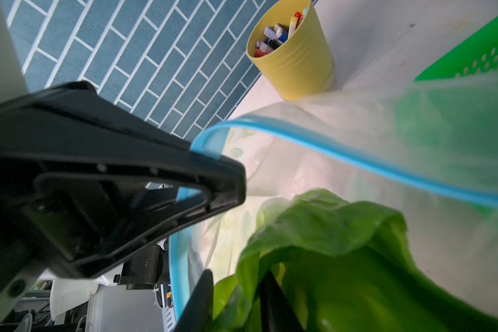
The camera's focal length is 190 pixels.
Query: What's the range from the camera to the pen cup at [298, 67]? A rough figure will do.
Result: 31 centimeters
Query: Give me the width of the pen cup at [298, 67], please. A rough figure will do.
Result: 11 centimeters
